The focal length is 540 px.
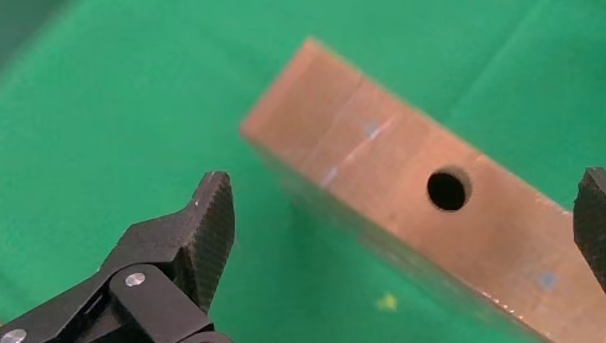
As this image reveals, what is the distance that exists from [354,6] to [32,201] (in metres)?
0.319

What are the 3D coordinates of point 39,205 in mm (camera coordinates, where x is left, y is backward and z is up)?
(213, -466, -28)

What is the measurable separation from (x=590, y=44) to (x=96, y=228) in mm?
463

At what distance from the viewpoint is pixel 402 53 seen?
0.473 m

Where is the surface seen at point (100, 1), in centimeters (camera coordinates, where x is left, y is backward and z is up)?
(17.9, -49.8, 15.2)

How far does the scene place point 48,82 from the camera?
0.485 metres

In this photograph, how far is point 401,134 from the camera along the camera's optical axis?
0.754 feet

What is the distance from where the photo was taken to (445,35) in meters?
0.474

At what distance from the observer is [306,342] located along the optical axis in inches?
17.30

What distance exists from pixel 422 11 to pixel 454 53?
49 mm

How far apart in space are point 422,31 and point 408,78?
0.047m

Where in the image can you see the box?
[389,172]

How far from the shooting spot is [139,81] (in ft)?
1.578

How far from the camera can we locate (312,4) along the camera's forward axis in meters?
0.485

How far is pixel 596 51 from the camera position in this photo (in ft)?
1.522
